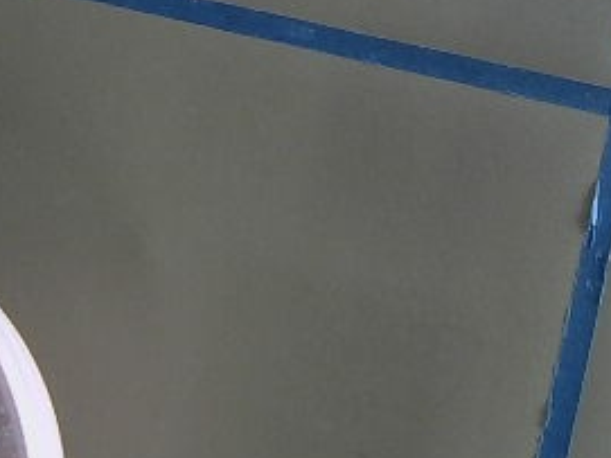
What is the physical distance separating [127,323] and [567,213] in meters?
0.159

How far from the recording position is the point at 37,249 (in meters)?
0.387

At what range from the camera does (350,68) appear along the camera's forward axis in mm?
375

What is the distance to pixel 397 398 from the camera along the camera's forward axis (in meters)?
0.364

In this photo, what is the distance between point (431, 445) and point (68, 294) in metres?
0.138

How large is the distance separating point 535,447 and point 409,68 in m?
0.139

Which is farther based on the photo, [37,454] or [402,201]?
[402,201]

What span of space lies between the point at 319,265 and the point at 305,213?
1.9cm

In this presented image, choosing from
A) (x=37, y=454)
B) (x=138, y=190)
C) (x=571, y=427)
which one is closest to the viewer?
(x=37, y=454)

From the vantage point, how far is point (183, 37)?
385 millimetres

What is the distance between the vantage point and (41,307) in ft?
1.263

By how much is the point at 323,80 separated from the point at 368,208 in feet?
0.163

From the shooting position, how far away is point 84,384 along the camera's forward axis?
0.380 metres

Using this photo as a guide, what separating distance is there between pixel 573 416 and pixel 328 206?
11.2 cm

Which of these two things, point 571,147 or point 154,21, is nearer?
point 571,147

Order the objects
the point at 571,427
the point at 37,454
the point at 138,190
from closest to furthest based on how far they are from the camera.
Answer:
the point at 37,454, the point at 571,427, the point at 138,190

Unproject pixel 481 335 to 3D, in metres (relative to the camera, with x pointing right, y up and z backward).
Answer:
(0.061, -0.037, -0.361)

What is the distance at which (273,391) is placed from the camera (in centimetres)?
37.1

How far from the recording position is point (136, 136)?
1.263ft

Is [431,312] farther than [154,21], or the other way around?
[154,21]

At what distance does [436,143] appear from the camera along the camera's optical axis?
0.368m

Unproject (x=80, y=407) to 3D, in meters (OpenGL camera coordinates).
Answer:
(-0.078, -0.061, -0.380)

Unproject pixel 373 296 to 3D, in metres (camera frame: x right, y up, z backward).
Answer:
(0.024, -0.024, -0.368)
